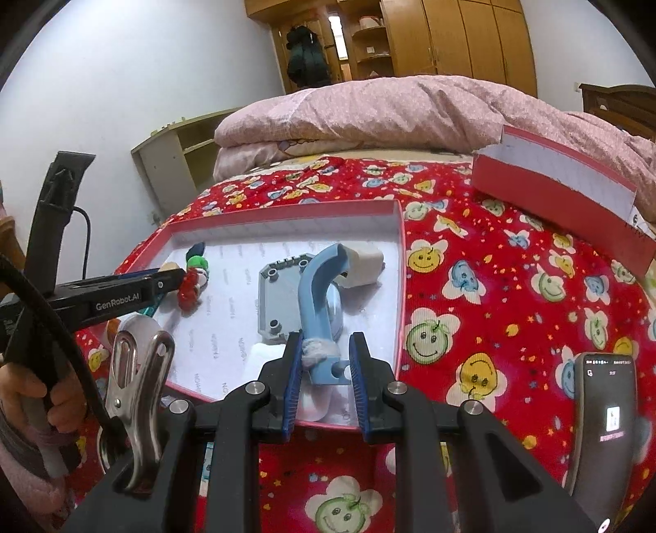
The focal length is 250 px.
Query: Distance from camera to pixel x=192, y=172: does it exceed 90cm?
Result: Yep
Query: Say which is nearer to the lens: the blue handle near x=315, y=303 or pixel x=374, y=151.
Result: The blue handle near x=315, y=303
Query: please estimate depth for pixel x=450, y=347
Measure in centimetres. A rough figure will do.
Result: 14cm
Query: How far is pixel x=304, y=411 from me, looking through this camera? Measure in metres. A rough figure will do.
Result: 0.10m
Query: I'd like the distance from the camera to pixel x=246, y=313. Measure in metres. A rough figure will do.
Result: 0.19m
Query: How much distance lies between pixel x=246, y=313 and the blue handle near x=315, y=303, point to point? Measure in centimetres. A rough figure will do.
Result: 8cm
